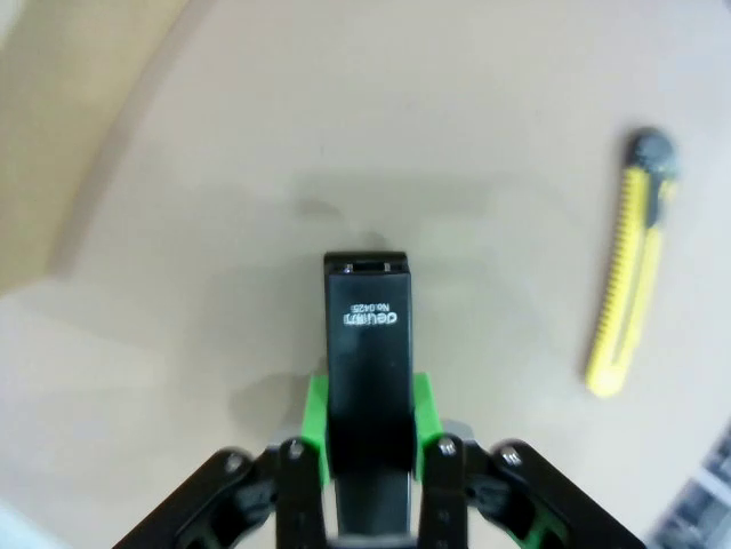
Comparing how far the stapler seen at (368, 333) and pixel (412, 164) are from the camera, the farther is pixel (412, 164).
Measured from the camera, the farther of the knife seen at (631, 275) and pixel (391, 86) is the knife seen at (631, 275).
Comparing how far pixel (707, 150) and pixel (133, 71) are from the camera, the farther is pixel (707, 150).
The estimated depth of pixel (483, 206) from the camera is 17.8 cm.
